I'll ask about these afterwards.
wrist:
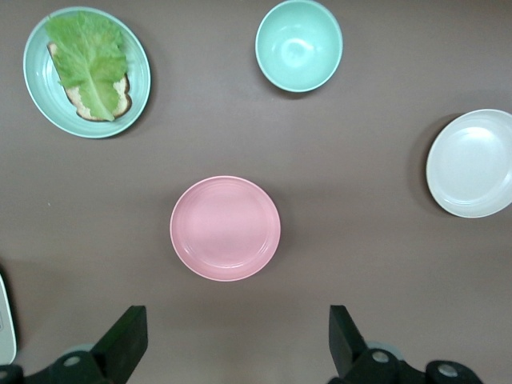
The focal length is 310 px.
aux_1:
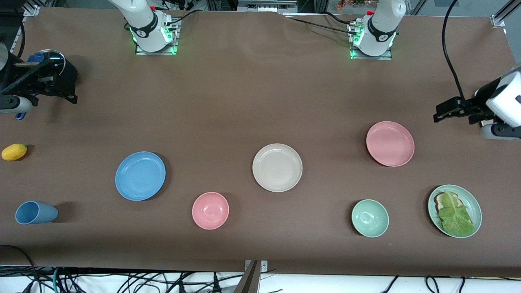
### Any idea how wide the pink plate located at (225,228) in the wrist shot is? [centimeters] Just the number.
19.7

